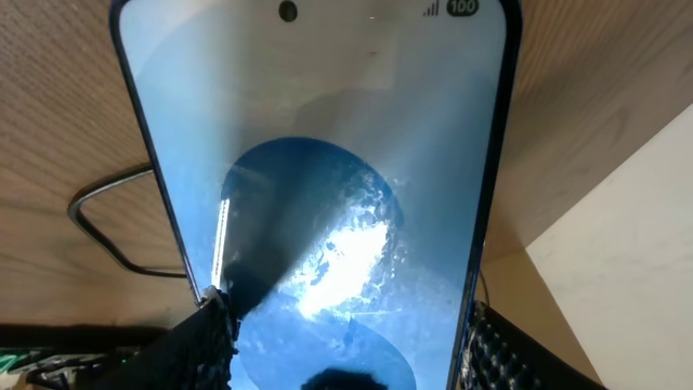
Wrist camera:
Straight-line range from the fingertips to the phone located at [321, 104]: 5.8 cm.
